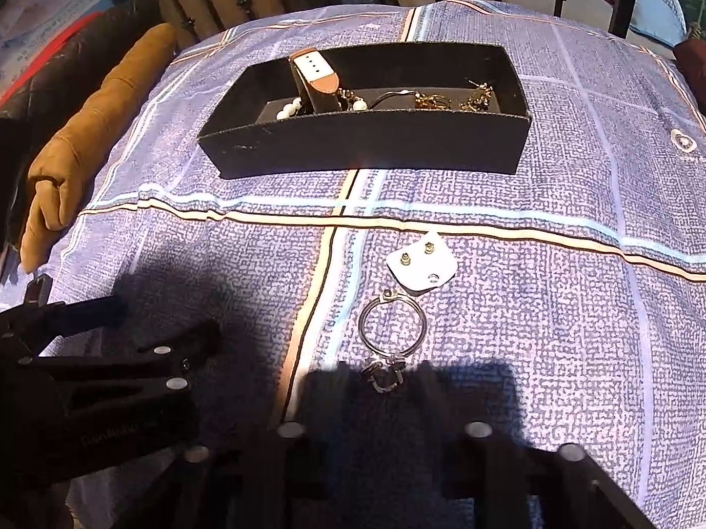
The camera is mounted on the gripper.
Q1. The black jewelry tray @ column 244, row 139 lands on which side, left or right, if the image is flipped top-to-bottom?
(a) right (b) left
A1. b

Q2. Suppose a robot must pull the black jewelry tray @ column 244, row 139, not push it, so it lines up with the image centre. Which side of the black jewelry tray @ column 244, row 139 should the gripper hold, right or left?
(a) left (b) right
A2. b

